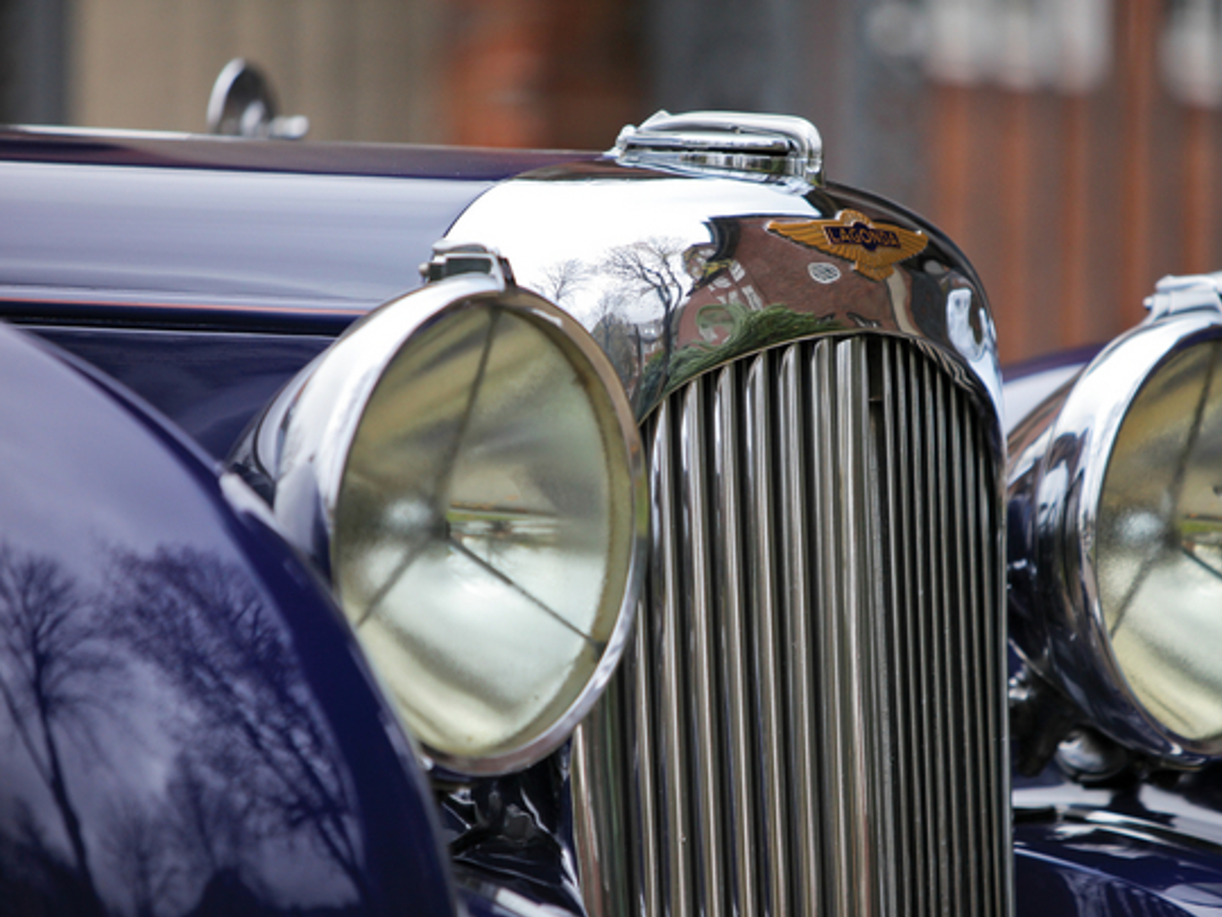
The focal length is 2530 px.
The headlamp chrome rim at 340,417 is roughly 23 cm across.
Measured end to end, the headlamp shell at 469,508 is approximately 27 cm.
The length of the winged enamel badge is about 9 cm.
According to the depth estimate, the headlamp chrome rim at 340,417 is 127 cm from the camera.
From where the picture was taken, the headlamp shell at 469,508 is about 135 cm away.
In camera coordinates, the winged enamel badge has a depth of 155 cm.
